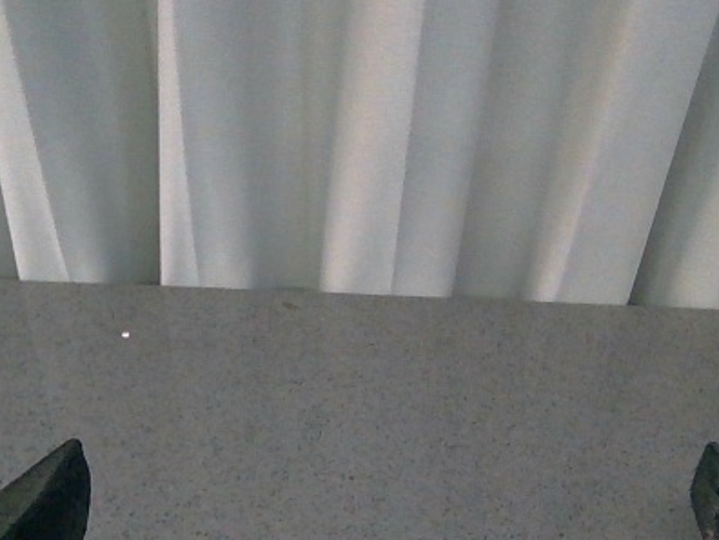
Could you estimate how far the surface at column 500, row 200 is from the camera? Give it in centimeters.
66.5 cm
Estimate the camera's range to the surface at column 629, row 442. Give it in centimeters.
51.9 cm
I need to know if the surface at column 474, row 160 is closer than 30 cm to the camera. Yes or no?
no
Could you work out the distance between the surface at column 630, row 51 and the surface at column 596, row 346? Give it in centimeters.
23.9 cm
Judge whether the surface at column 630, row 51 lies more than 100 cm away from the camera. Yes or no?
no
What distance separates the surface at column 596, row 346 from the camera? Give it in centimeters.
63.2 cm
How far is the surface at column 333, row 377 located from the surface at column 500, row 200? Give it in centimeters.
22.9 cm
